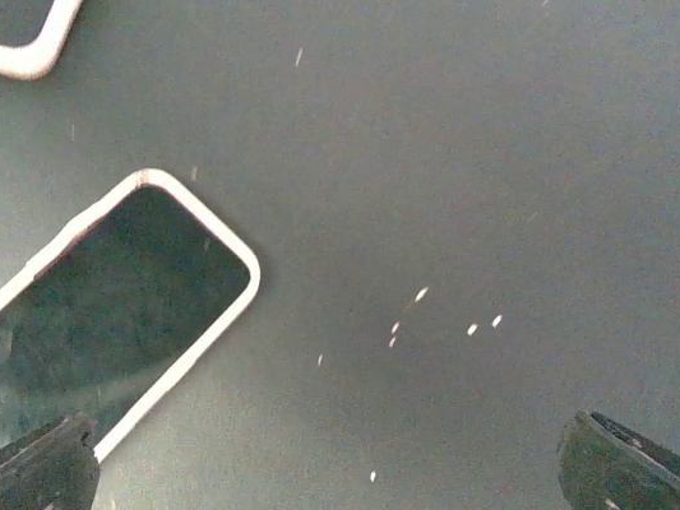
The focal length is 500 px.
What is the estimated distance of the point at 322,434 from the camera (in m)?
0.221

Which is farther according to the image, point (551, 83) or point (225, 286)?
point (551, 83)

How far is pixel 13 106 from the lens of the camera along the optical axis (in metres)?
0.226

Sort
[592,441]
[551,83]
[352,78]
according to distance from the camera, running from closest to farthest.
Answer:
[592,441] → [352,78] → [551,83]

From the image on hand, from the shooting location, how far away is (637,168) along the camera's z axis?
28.8cm

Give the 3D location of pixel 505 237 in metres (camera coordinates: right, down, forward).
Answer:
(0.085, -0.009, 0.261)

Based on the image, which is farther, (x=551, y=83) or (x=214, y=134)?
(x=551, y=83)

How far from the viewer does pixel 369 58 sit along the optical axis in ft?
0.885

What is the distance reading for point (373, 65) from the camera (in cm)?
26.9

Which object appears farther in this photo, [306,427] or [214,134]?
[214,134]

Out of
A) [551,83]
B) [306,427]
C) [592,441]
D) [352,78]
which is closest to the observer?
[592,441]

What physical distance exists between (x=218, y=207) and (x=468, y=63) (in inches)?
6.30

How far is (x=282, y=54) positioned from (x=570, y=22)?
17.4cm

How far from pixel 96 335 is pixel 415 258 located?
0.152 meters

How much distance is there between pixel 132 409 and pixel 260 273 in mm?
82

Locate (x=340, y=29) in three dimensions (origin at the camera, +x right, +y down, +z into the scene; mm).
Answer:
(0, -121, 270)

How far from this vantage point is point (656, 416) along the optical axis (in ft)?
0.839

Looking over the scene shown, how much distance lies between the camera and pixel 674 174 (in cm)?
29.2

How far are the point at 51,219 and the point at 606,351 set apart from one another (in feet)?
0.906

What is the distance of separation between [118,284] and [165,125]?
0.080 m

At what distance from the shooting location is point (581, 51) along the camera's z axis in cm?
29.9

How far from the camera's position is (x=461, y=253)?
254 millimetres

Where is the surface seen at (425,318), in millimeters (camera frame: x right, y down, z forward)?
(41, 31, 243)
